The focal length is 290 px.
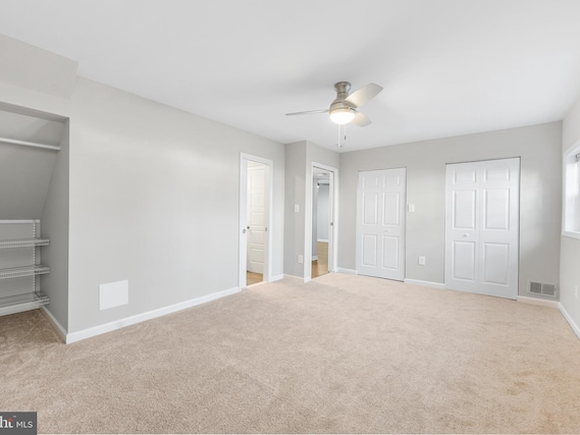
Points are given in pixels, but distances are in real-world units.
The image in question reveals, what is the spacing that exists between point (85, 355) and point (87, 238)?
1.02m

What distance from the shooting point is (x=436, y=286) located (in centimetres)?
467

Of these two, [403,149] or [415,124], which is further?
[403,149]

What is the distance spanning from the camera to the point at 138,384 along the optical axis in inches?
79.0

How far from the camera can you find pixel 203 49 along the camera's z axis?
2235mm

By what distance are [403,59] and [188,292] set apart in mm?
3356

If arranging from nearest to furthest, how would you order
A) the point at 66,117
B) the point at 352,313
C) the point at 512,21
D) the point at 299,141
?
1. the point at 512,21
2. the point at 66,117
3. the point at 352,313
4. the point at 299,141

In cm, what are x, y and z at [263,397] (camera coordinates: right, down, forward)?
(-17, 117, 188)

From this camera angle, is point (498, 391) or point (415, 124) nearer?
point (498, 391)

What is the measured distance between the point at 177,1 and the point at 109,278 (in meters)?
2.50

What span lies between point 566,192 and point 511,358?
239 cm

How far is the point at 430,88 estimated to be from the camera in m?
2.82

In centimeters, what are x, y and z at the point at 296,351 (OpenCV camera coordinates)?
(5, 116, 249)

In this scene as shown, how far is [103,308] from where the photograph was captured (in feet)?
9.42

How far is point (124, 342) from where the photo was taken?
2634 millimetres

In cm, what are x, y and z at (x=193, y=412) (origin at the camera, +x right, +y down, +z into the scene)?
(-58, 117, 174)

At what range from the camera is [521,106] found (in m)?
3.25

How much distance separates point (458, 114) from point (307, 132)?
201cm

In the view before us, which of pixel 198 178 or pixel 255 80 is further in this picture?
pixel 198 178

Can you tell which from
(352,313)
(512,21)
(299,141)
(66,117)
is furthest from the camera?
(299,141)

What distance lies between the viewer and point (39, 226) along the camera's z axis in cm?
346

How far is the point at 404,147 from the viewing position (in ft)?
16.4

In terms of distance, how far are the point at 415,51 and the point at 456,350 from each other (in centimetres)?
251
